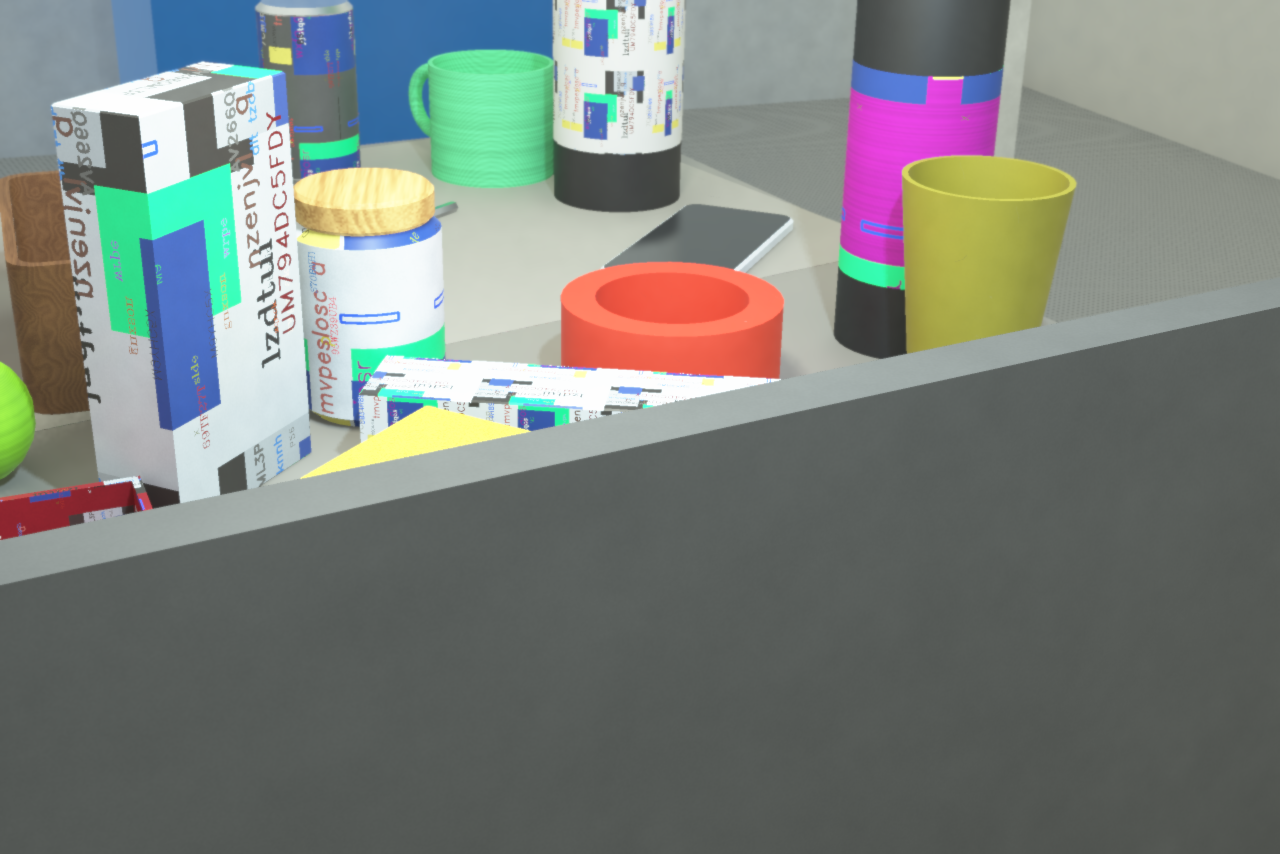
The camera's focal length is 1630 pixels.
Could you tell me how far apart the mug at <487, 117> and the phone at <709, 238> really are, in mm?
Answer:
207
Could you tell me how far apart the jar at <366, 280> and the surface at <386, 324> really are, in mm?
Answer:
23
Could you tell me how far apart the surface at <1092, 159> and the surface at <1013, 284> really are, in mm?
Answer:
3267
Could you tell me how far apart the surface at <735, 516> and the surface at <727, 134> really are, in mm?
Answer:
3669
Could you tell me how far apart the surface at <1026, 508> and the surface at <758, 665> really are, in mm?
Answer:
96
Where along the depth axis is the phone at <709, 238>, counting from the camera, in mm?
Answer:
1021
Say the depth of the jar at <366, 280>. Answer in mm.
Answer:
733
